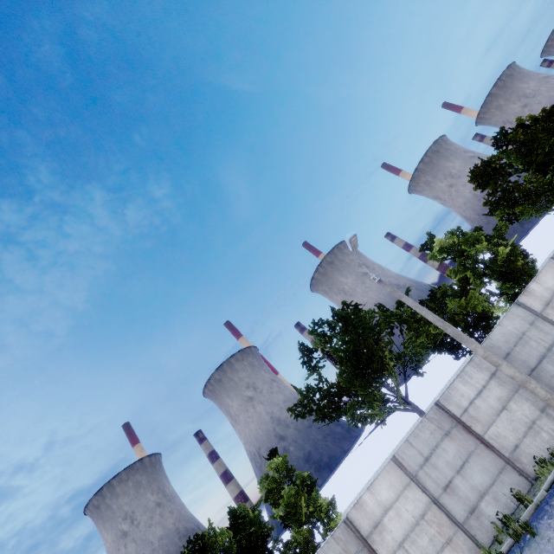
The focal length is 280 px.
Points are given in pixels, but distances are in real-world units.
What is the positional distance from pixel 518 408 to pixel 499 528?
4163 mm

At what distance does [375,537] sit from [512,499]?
200 inches

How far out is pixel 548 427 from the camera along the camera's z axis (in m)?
10.4

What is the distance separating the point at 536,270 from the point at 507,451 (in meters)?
10.1

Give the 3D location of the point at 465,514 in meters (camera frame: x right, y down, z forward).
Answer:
(6.79, 8.57, 9.99)

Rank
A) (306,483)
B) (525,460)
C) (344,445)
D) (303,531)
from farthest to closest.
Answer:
(344,445) > (306,483) > (303,531) > (525,460)

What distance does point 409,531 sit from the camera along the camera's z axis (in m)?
10.2

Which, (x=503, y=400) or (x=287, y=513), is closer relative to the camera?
(x=503, y=400)

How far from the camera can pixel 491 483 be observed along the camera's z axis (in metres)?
10.2

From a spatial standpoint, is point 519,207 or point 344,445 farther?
point 344,445

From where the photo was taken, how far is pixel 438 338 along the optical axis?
17859 mm

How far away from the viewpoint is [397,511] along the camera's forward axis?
1048 cm

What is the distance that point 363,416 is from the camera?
1661 cm

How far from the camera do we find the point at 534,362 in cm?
1133

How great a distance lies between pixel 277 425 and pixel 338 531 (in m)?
76.7

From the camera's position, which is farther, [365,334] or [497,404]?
[365,334]

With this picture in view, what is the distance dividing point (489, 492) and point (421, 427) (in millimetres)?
2759

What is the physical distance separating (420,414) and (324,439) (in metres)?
70.7

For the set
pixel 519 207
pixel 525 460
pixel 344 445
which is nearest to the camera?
pixel 525 460

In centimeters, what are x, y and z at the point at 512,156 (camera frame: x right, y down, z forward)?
(1501, -768, 1762)

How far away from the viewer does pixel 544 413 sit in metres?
10.6

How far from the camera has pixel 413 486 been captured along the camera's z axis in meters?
10.7

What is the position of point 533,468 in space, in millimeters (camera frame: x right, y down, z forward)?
(9309, 6954, 10047)
